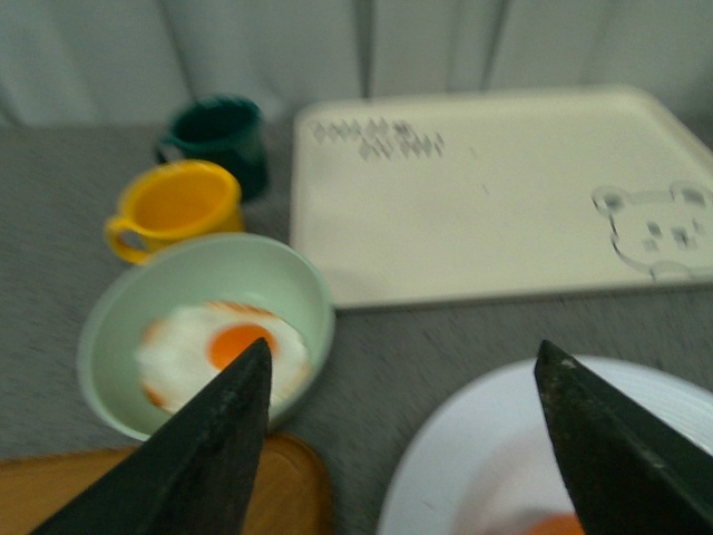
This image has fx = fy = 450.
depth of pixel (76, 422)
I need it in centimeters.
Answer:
The camera sees pixel (76, 422) at a depth of 26.2 cm.
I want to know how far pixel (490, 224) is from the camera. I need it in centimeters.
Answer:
The camera sees pixel (490, 224) at a depth of 37.3 cm.
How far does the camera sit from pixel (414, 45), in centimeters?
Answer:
The estimated depth of pixel (414, 45) from the camera is 43.3 cm.
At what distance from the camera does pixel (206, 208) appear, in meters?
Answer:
The estimated depth of pixel (206, 208) from the camera is 0.332 m.
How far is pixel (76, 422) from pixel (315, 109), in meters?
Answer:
The actual distance between pixel (76, 422) and pixel (315, 109) is close to 0.369 m.
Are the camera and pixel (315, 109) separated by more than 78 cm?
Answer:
nope
